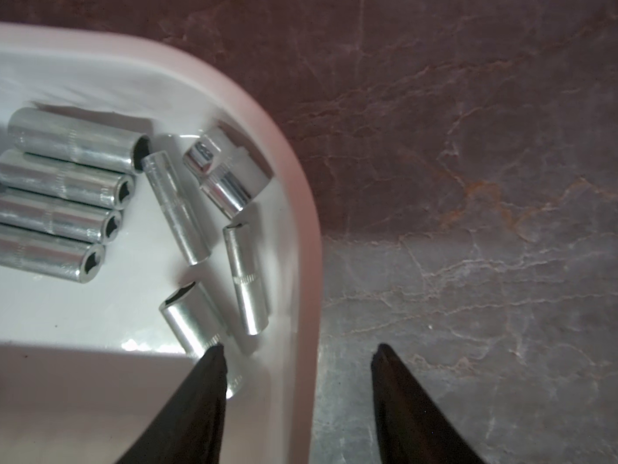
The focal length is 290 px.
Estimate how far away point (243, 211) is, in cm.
13.3
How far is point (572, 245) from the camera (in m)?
0.141
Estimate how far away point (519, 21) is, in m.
0.130
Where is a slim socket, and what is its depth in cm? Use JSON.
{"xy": [60, 137], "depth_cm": 11.9}
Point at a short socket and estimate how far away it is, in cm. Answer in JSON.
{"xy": [52, 215], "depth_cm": 12.3}
